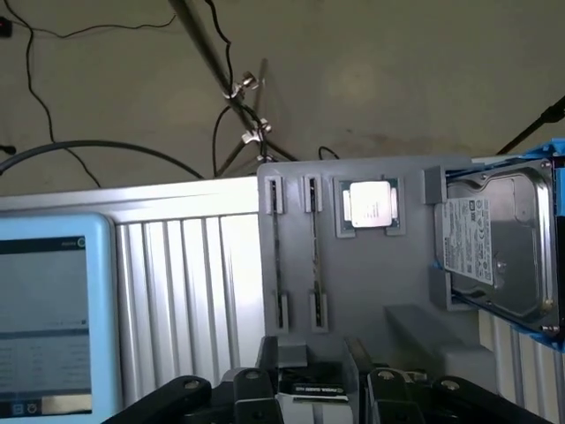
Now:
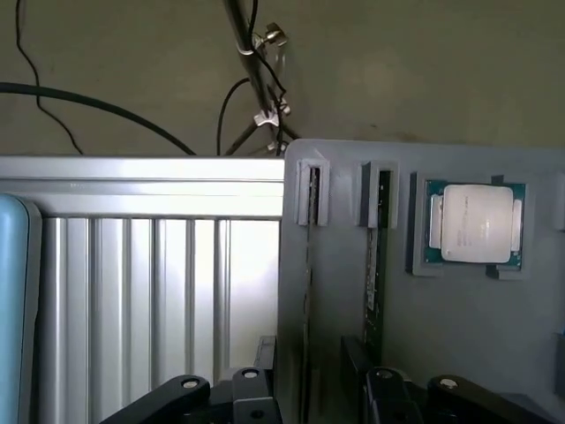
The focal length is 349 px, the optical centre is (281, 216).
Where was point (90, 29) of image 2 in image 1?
[92, 70]
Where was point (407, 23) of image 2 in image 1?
[369, 38]
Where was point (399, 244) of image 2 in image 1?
[329, 220]
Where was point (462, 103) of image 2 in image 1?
[424, 103]
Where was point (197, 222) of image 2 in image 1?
[207, 219]
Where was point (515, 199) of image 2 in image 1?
[391, 187]
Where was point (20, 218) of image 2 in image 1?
[105, 227]
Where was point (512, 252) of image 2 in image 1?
[393, 218]
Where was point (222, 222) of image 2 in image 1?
[222, 218]
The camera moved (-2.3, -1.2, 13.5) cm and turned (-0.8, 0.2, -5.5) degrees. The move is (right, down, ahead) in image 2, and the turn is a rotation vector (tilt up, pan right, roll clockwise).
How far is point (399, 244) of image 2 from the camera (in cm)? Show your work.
In image 1: (329, 220)
Lens distortion: small
With the camera's turn undone = (329, 220) rotated by (0.8, -0.2, 5.5) degrees = (327, 220)
Parallax in x = 327 − 399 = -72 px
Pixels from centre = 327 − 281 = 46 px
Depth = (focal length × move right − pixels from centre × move ahead) ÷ parallax = (349 × (-2.3) − 46 × 13.5) ÷ (-72) = (-802.7 − 621) ÷ (-72) = -1423.7 ÷ (-72) = 19.8 cm
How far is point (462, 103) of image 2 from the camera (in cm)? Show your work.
In image 1: (424, 103)
Lens distortion: small
With the camera's turn undone = (424, 103) rotated by (0.8, -0.2, 5.5) degrees = (434, 112)
Parallax in x = 434 − 462 = -28 px
Pixels from centre = 434 − 281 = 153 px
Depth = (focal length × move right − pixels from centre × move ahead) ÷ parallax = (349 × (-2.3) − 153 × 13.5) ÷ (-28) = (-802.7 − 2065.5) ÷ (-28) = -2868.2 ÷ (-28) = 102.4 cm
